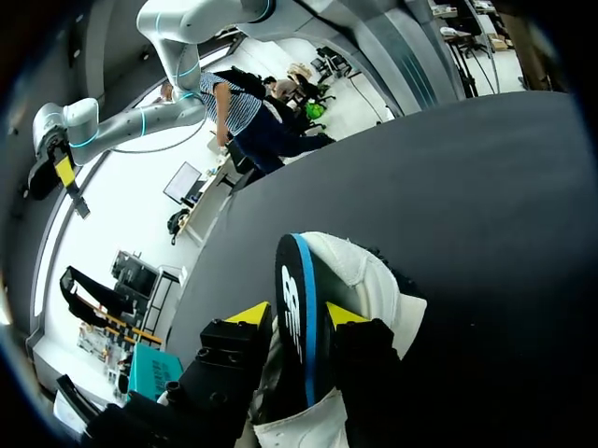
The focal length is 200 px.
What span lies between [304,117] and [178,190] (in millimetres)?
2213

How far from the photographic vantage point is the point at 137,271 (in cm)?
180.7

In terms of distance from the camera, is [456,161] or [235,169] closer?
[456,161]

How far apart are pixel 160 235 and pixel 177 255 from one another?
0.397 m

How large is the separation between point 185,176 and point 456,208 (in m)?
3.110

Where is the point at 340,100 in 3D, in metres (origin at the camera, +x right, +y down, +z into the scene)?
(0.767, -2.288, 2.917)

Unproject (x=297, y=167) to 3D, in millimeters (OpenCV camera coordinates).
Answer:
(1, -157, 489)

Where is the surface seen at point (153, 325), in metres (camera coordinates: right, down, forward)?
(-2.136, 1.435, 2.098)

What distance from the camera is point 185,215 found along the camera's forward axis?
2.334 metres

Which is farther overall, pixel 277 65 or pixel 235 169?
pixel 277 65

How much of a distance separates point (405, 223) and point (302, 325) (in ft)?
0.546

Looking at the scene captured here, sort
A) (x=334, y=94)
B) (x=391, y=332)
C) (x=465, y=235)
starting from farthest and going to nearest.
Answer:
1. (x=334, y=94)
2. (x=465, y=235)
3. (x=391, y=332)

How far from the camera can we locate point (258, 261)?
376 millimetres

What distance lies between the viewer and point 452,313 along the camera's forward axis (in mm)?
115

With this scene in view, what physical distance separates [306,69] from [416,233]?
3759 mm

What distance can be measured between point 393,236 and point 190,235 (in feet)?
9.832

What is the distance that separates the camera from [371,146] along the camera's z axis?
317 mm

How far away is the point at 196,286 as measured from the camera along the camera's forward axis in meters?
0.582

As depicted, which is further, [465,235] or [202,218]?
[202,218]

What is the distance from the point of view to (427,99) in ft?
1.343

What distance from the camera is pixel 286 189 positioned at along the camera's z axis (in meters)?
0.467

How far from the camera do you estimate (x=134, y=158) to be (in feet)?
6.790

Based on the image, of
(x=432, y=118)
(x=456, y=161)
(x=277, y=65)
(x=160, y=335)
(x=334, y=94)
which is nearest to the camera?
(x=456, y=161)
